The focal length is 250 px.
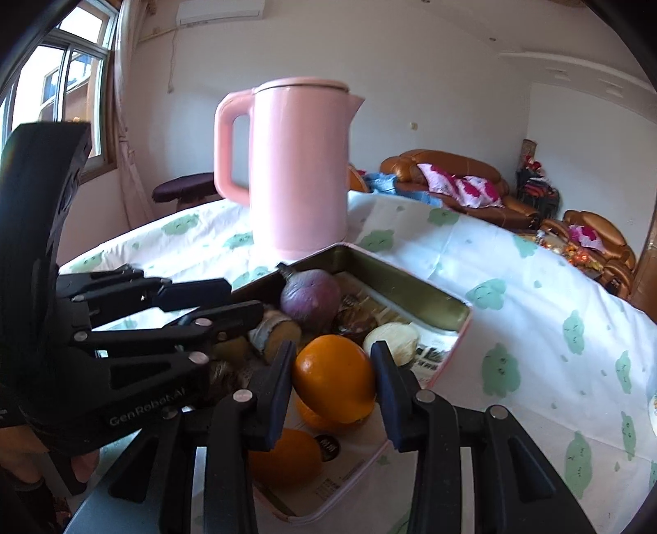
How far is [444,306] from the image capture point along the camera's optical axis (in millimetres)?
203

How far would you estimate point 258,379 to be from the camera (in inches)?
3.41

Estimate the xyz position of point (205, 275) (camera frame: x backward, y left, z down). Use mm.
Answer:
(-278, 152, -9)

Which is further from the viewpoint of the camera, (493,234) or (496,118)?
(496,118)

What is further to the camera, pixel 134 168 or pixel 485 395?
pixel 134 168

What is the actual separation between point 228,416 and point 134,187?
232.5 cm

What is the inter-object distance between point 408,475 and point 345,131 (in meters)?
0.34

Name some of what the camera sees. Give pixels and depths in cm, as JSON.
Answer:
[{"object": "metal tin", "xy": [411, 287], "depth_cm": 22.3}, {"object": "tall pink kettle", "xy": [300, 164], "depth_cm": 26.5}]

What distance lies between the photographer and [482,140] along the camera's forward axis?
261.7cm

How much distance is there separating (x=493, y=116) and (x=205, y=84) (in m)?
3.60

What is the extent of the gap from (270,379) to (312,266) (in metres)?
0.16

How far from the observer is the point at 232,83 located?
1552mm

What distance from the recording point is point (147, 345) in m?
0.08

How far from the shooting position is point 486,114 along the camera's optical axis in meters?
2.42

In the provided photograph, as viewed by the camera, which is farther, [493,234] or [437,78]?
[437,78]

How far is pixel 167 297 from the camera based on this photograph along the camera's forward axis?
5.03 inches

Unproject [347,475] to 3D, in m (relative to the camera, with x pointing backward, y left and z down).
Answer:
(-0.115, -0.009, 0.111)

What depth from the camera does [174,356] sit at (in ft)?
0.26
